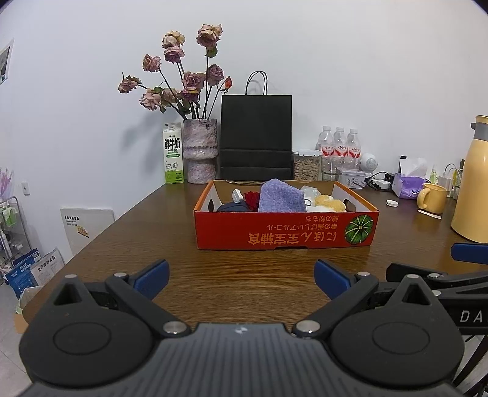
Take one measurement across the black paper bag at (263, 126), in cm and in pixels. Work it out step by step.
True size ≈ 24.4 cm
Endpoints: (220, 126), (291, 126)
Size in pixels = 291 - 220 = 71 px
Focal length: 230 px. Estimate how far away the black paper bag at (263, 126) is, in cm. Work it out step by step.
Distance from the camera = focal length × true size / size in pixels = 230 × 24.4 / 71 = 79.0 cm
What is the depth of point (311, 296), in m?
0.267
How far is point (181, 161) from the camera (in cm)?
82.3
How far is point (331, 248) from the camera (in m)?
0.377
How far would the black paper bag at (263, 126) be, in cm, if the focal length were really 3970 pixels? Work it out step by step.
Distance from the camera = focal length × true size / size in pixels = 3970 × 24.4 / 71 = 1364.3 cm
